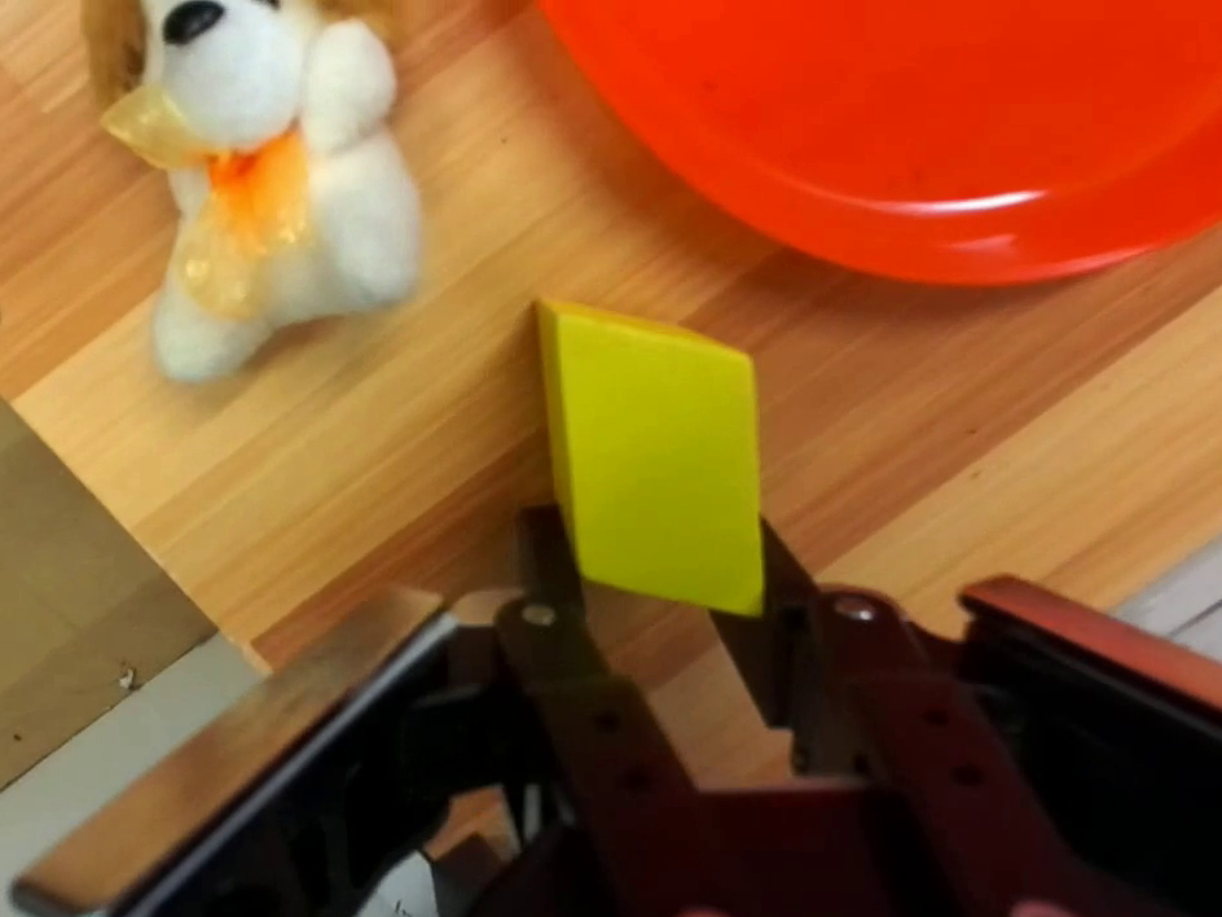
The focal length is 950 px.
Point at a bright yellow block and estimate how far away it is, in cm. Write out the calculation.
Pixel: (660, 455)
Endpoints: (645, 322), (657, 598)
Size in the image = √((657 − 645)² + (598 − 322)²) = 276 px
True size ≈ 4.2 cm
Depth = focal length × true size ÷ size in the image = 950 × 4.2 ÷ 276 = 14.5 cm
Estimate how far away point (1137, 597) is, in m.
0.20
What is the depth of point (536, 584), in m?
0.14
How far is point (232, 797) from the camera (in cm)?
8.9
